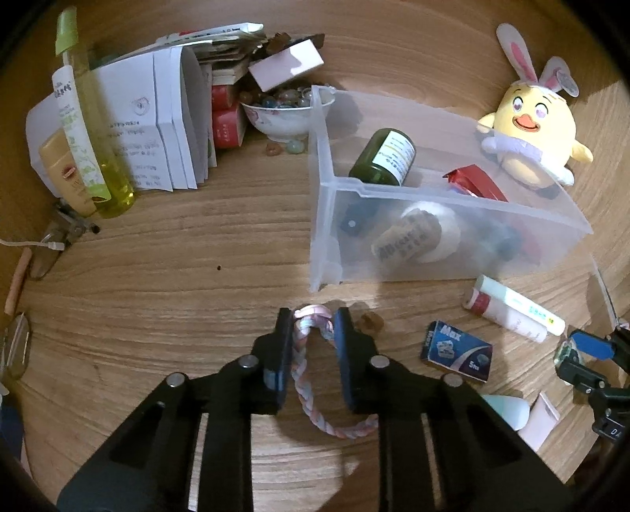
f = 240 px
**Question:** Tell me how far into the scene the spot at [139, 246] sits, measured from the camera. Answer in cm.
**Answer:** 15.5 centimetres.

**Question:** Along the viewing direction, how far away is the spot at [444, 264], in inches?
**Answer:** 5.3 inches.

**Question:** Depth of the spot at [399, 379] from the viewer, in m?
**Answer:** 0.067 metres.

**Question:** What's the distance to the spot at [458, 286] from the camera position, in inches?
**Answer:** 6.0 inches.

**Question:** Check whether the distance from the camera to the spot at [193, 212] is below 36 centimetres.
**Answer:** Yes.

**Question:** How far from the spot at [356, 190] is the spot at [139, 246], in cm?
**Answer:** 16.9 centimetres.

